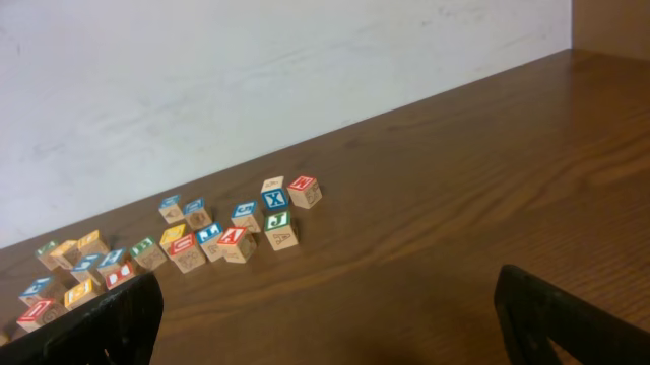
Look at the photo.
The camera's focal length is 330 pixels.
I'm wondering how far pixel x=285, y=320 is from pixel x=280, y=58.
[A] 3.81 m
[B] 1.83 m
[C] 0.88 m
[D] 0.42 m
[D] 0.42 m

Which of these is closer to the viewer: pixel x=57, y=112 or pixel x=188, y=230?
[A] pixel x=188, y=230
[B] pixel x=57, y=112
[A] pixel x=188, y=230

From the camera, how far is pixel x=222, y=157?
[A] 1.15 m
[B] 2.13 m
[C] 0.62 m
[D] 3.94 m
[C] 0.62 m

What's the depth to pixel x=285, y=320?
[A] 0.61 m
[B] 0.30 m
[B] 0.30 m

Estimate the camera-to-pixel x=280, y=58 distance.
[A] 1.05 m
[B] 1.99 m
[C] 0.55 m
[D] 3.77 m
[C] 0.55 m

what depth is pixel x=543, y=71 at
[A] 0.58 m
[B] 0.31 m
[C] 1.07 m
[A] 0.58 m

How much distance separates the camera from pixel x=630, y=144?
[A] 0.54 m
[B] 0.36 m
[B] 0.36 m

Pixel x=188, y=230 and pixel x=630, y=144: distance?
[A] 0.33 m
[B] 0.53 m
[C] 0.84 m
[B] 0.53 m

